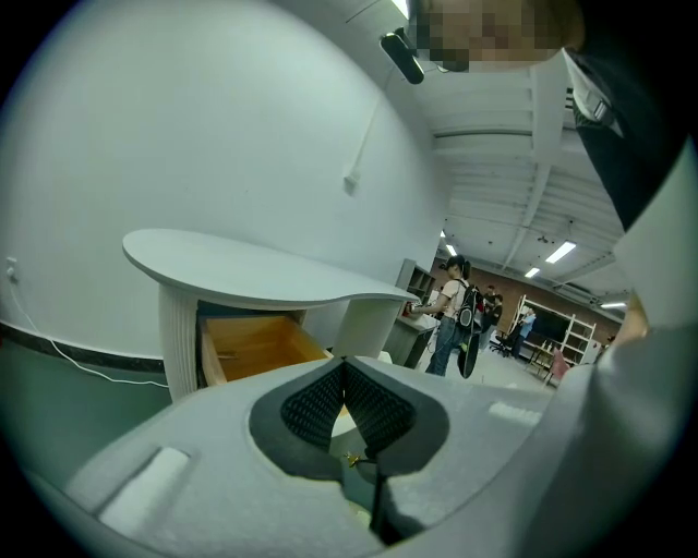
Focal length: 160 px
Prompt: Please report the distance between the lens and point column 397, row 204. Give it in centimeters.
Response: I'd estimate 130.4 centimeters.

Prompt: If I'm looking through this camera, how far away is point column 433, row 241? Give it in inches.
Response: About 82.0 inches from the camera.

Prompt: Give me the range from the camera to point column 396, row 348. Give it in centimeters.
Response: Approximately 158.3 centimeters.

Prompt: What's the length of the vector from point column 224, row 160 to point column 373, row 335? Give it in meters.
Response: My estimate is 1.057 meters.

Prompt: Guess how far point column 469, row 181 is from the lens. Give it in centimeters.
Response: Point column 469, row 181 sits about 196.6 centimeters away.

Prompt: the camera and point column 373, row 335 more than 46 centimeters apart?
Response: Yes

